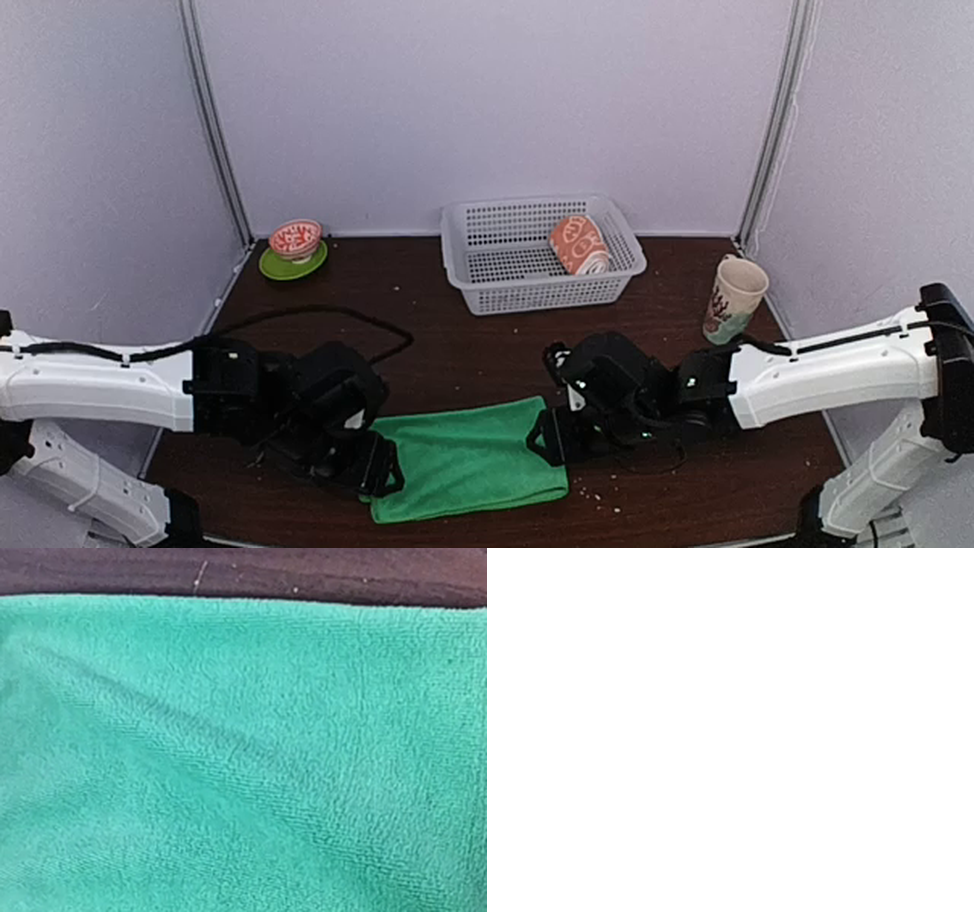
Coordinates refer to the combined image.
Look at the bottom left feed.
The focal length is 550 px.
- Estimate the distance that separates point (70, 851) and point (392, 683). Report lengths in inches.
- 5.6 inches
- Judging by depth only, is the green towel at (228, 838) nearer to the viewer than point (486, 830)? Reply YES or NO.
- NO
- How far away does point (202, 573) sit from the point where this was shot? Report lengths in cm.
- 22.7 centimetres
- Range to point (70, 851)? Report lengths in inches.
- 8.4 inches
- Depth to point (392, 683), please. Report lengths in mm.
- 162 millimetres
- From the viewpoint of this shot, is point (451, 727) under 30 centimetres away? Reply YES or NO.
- YES
